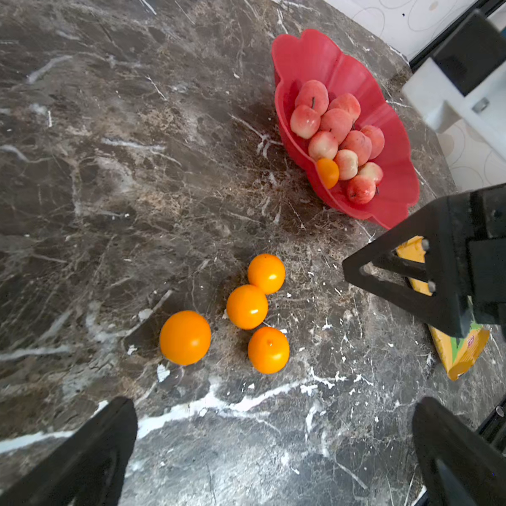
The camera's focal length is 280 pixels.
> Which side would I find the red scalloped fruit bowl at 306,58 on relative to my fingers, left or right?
right
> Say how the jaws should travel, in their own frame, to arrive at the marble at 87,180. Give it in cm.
13.3 left, 4.0 up, 14.1 forward
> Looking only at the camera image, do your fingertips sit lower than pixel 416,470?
No.
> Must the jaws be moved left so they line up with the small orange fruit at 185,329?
Yes.
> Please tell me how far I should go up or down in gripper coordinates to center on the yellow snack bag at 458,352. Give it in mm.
204 down
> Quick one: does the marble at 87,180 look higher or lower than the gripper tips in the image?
Higher.
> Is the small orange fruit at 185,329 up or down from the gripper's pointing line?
down
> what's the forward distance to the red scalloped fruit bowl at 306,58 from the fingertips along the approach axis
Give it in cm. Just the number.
35.5
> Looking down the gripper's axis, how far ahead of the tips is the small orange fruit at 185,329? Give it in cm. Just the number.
8.1
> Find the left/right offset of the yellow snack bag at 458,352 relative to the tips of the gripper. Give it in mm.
257 right
